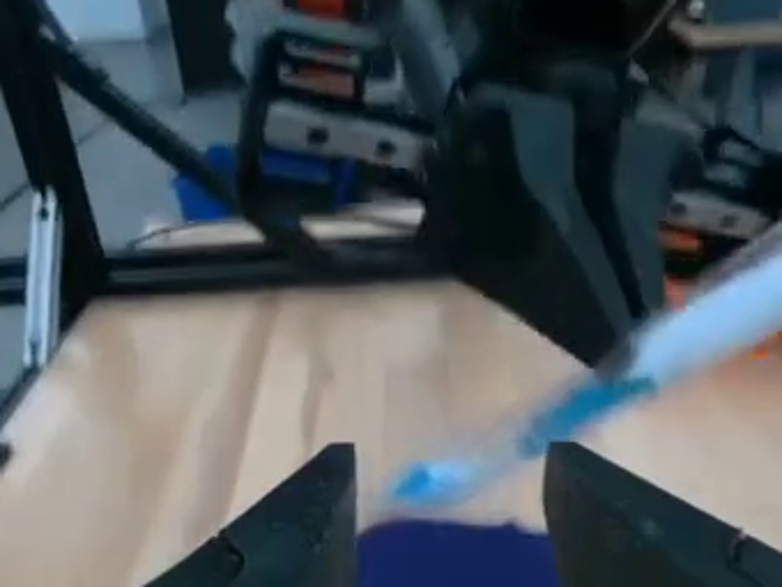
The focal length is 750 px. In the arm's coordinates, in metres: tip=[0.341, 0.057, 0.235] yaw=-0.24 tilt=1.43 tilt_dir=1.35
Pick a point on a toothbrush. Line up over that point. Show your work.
Toothbrush: at (773, 293)
Spot straight below the gripper: below the image
Error right in the image ≈ 0.062 m
Error up in the image ≈ 0.036 m
Image right, in the arm's axes = (cos(yaw), sin(yaw)) = (cos(-0.24), sin(-0.24)) = (0.971, -0.238)
Image up, in the arm's axes = (-sin(yaw), cos(yaw)) = (0.238, 0.971)
Move = error right × image right + error up × image up = 0.062 × (0.971, -0.238) + 0.036 × (0.238, 0.971) = (0.069, 0.020) m
Target = tip + move = (0.341, 0.057) + (0.069, 0.020) = (0.410, 0.077) m
Distance to move = √(0.069² + 0.020²) = 0.072 m
Lined up before the move (within 0.02 m)? 0.072 ≥ 0.02, so no
